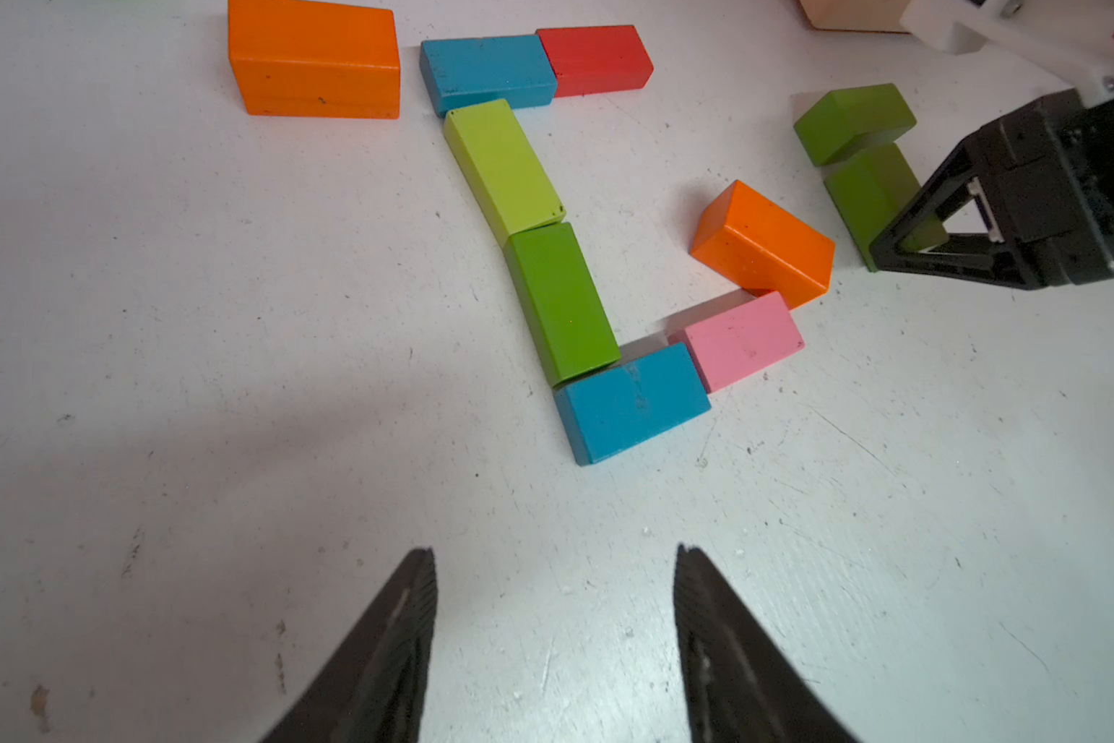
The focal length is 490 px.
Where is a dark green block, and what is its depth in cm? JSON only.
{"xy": [571, 329], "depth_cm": 19.5}
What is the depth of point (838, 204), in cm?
28.9
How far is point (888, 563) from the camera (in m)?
0.220
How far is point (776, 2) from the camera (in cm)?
34.6
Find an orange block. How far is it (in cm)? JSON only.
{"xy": [315, 54], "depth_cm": 18.3}
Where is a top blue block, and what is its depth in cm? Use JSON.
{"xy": [474, 69], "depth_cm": 22.3}
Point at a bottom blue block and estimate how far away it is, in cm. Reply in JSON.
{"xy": [618, 407], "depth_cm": 18.9}
